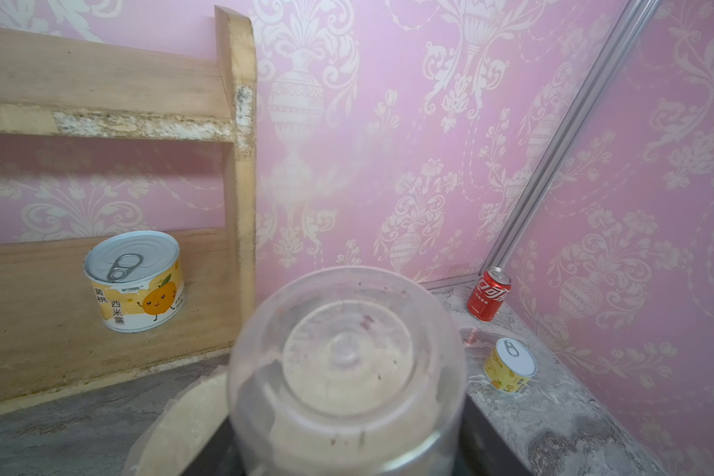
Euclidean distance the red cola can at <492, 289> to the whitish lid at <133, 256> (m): 0.640
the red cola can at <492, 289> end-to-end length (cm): 12.2
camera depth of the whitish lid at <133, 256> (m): 0.276
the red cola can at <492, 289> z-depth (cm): 63.1
